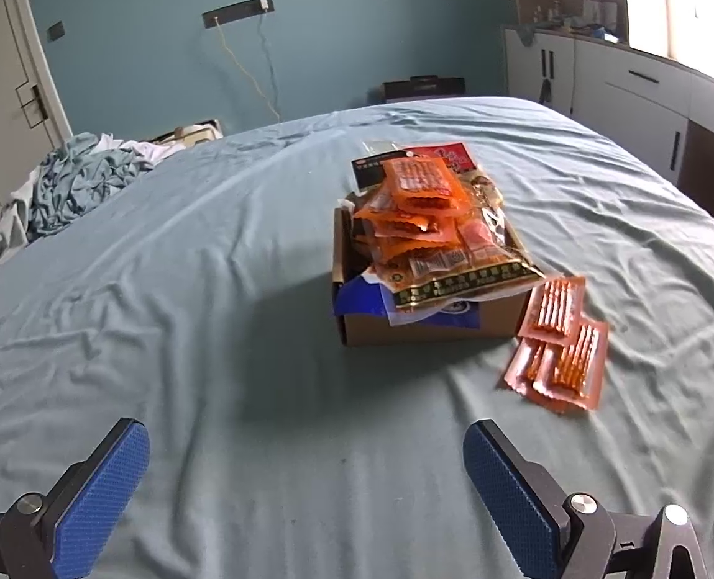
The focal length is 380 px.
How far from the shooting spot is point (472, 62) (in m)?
1.791

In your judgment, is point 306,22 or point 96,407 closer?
point 96,407

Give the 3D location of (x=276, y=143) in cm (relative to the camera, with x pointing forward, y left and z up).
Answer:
(88.9, 19.0, 36.6)

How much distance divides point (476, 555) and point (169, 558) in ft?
0.725

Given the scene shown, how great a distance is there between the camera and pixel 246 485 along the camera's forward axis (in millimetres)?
258

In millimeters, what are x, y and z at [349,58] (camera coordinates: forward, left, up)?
(1703, 3, 1177)

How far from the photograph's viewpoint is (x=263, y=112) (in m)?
1.803

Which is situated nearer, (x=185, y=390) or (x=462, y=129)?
(x=185, y=390)

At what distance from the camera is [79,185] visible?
763 mm

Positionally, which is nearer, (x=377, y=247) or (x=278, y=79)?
(x=377, y=247)

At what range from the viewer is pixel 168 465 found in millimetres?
271

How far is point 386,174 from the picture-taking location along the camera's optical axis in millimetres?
378

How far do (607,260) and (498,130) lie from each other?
51.6 cm

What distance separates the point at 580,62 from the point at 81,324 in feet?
6.296

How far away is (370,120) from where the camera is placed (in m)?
0.938

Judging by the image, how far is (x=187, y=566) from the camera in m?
0.202

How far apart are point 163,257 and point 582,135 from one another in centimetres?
95.7

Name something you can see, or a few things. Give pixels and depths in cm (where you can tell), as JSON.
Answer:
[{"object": "wrinkled blue-grey sheet", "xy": [188, 321], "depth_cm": 41.1}, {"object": "large clear snack bag", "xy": [455, 265]}, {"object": "brown cardboard box", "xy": [437, 331]}]
